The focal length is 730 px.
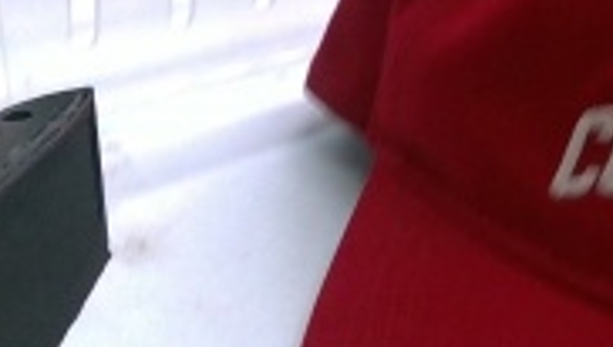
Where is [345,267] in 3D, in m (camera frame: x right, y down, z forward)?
(0.010, 0.023, 0.188)

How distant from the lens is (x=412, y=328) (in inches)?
6.51

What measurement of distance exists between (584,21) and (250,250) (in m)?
0.115

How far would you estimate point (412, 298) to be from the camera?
6.69 inches

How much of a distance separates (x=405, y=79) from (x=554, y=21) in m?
0.043

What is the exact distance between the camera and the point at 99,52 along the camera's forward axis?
266 millimetres

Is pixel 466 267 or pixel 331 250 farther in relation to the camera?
pixel 331 250

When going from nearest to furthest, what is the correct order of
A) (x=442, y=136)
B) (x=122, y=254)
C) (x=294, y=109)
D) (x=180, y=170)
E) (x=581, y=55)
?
(x=581, y=55) → (x=442, y=136) → (x=122, y=254) → (x=180, y=170) → (x=294, y=109)

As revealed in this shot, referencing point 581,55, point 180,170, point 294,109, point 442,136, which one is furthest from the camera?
point 294,109

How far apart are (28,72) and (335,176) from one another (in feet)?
0.370

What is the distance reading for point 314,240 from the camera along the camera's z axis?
22.6cm

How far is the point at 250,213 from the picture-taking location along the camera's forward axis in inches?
9.22

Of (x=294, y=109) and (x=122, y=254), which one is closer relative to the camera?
(x=122, y=254)

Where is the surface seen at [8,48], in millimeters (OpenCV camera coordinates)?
(-100, -42, 244)

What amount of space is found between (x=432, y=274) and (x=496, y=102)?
0.042 m

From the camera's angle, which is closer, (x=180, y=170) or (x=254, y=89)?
(x=180, y=170)

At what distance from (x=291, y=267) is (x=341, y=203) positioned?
0.036 metres

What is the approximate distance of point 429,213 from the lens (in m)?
0.182

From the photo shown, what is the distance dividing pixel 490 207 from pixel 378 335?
38 mm

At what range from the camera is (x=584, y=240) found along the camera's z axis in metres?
0.156

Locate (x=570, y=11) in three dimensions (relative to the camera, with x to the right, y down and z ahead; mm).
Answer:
(58, -36, 157)

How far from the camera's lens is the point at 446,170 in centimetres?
17.8

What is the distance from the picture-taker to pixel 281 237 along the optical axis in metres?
0.226
